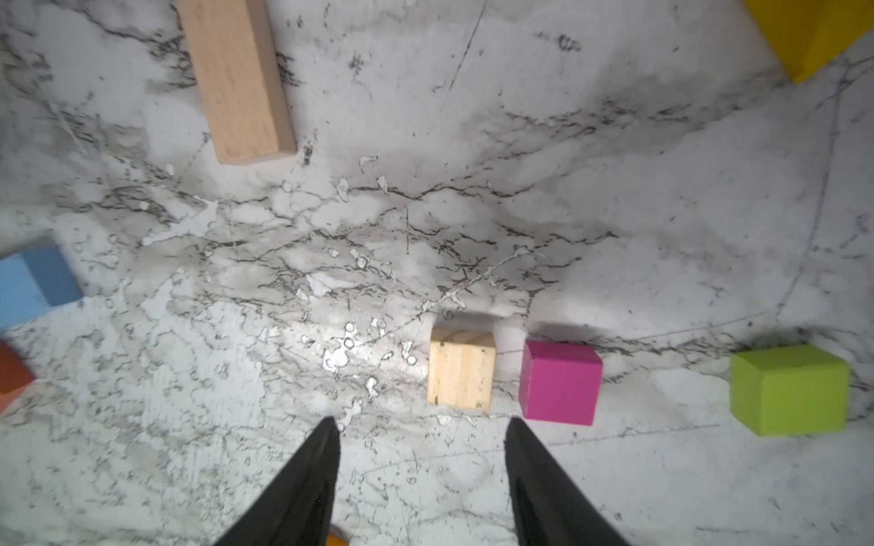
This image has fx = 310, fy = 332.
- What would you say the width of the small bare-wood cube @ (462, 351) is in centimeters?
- around 2.8 cm
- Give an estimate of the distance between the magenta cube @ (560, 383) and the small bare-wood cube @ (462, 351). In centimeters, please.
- around 4.3 cm
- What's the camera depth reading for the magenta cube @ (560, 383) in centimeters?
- around 13.1 cm
